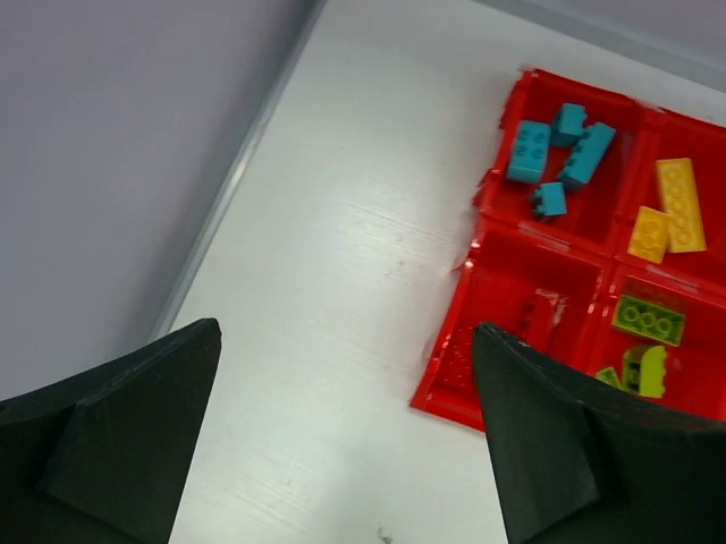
[request] Please tell me the depth of the green brick located at column 647, row 320 as seen from the camera. Measure in cm. Format: JSON
[reply] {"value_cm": 42.0}
[request] Please tell me the depth of the tray located at column 437, row 391 as seen from the camera. Measure in cm. Format: JSON
[reply] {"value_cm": 41.0}
[request] Please tell me the depth of the point at column 143, row 187 as seen from the camera. Measure in cm. Format: JSON
[reply] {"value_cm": 38.4}
[request] Please tell me the depth of the point at column 511, row 520 as seen from the camera. Measure in cm. Format: JSON
[reply] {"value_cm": 11.0}
[request] Please tell me the depth of the point at column 100, row 111 as seen from the camera. Measure in cm. Format: JSON
[reply] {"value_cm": 30.6}
[request] Please tell me the depth of the point at column 592, row 239 as seen from the camera. Measure in cm. Format: JSON
[reply] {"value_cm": 40.0}
[request] Between the point at column 70, row 504 and the point at column 647, row 173, which is at greater depth? Format: JSON
[reply] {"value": "point at column 647, row 173"}
